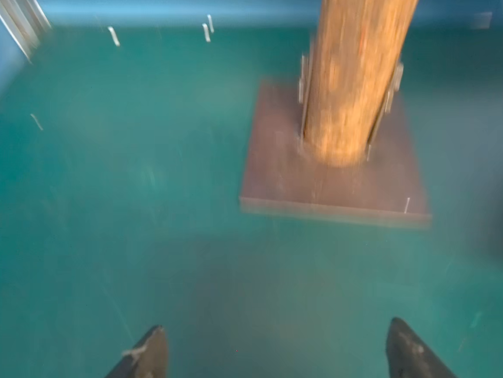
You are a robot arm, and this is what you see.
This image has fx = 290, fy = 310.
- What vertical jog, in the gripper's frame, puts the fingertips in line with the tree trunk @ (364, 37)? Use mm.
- Go 73 millimetres up.
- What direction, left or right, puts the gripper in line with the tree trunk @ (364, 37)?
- It's right for the tree trunk @ (364, 37).
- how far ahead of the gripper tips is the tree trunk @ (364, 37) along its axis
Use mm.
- Looks like 105 millimetres.
